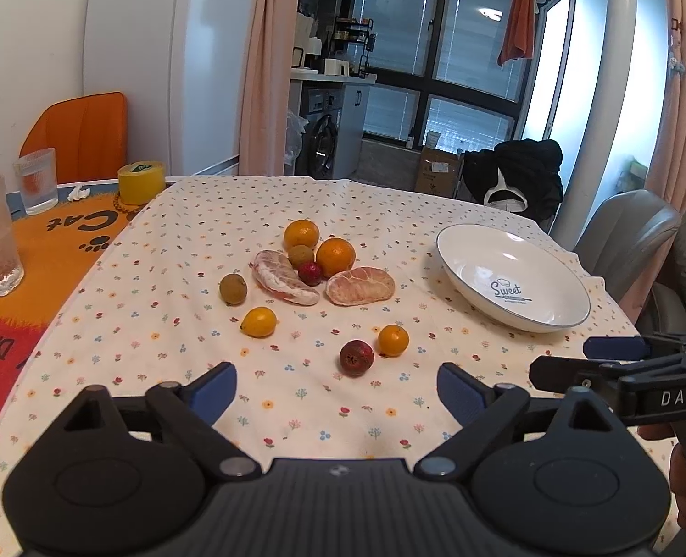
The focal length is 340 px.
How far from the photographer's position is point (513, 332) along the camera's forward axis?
0.314m

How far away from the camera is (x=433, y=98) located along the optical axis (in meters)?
2.511

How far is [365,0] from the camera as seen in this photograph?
223.5cm

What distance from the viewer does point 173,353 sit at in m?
0.237

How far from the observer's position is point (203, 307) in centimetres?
28.7

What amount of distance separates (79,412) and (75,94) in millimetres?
1365

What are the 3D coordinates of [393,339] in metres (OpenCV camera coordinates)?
(0.040, 0.049, 0.267)

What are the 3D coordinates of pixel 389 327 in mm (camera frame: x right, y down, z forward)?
(38, 39, 273)

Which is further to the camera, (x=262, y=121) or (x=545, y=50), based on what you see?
(x=545, y=50)

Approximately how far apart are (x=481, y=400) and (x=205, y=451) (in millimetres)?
81

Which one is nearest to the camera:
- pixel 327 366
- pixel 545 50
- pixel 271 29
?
pixel 327 366

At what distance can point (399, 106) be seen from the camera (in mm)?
2641

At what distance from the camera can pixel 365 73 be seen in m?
2.494

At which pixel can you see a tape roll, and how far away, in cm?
(141,181), 43.6 cm

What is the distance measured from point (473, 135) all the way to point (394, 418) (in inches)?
114.22

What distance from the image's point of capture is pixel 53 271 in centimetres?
29.2

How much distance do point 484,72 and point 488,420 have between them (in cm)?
298.8

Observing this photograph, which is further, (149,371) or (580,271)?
(580,271)
